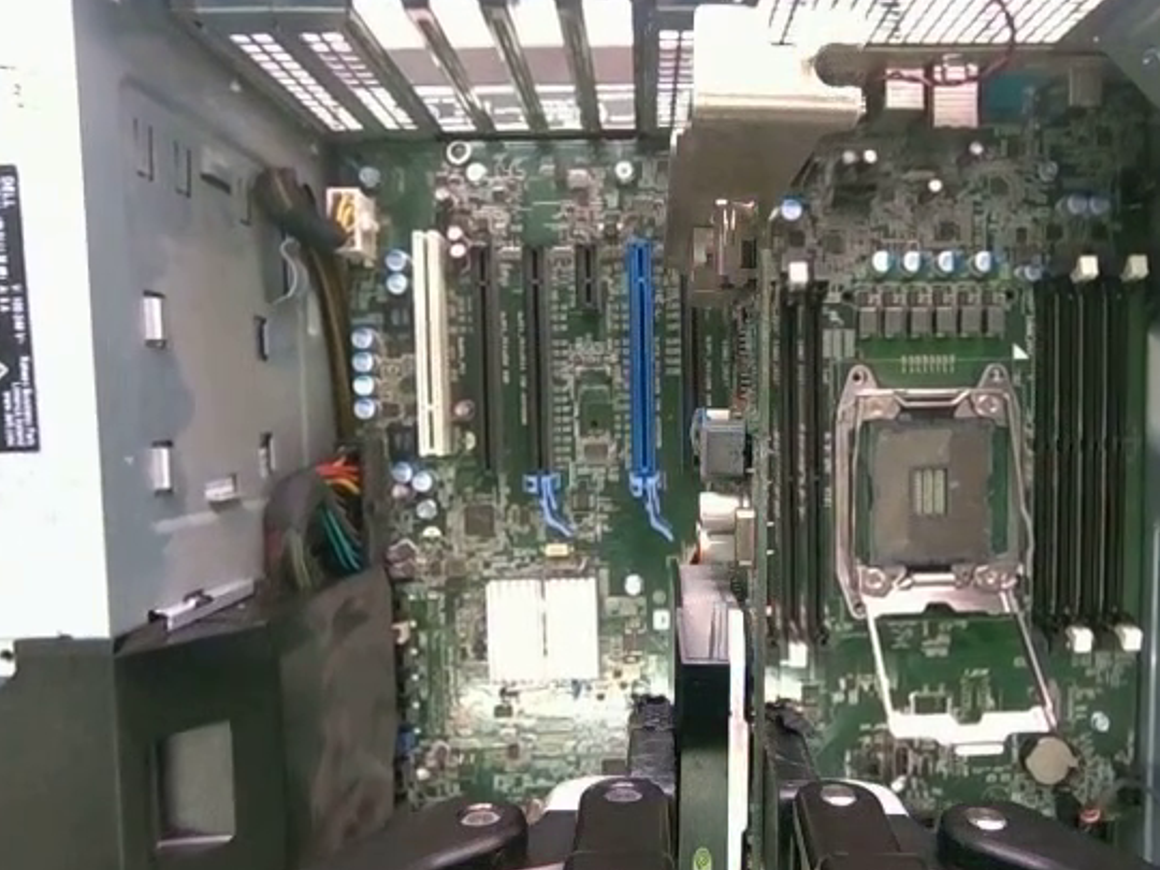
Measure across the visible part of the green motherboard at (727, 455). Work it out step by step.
True span ≈ 30.4 cm
Edge pixels: (393, 461), (1140, 448)
Span in the image = √((1140 - 393)² + (461 - 448)²) = 747 px
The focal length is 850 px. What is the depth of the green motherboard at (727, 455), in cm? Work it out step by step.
Depth = focal length · true span / span in the image = 850 · 30.4 / 747 = 34.6 cm
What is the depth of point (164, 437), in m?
0.22
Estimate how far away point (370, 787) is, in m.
0.30
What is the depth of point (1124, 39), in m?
0.28
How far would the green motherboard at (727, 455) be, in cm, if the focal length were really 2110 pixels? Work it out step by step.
Depth = focal length · true span / span in the image = 2110 · 30.4 / 747 = 85.9 cm
